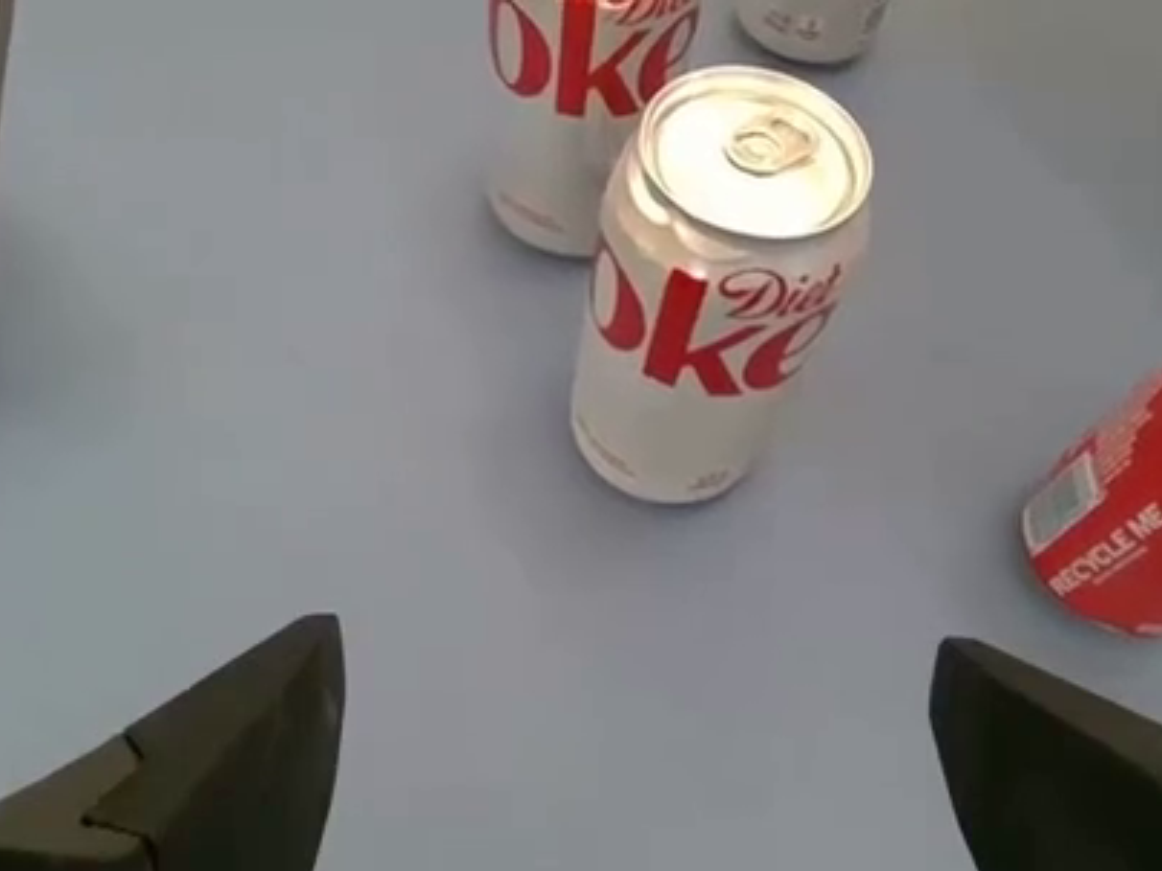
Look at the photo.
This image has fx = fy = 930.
the Diet Coke can @ x=740, y=185 span across (millimetres): 58
max dimension of the Diet Coke can @ x=740, y=185 (millimetres): 124
the Diet Coke can @ x=740, y=185 z-depth (millimetres): 208
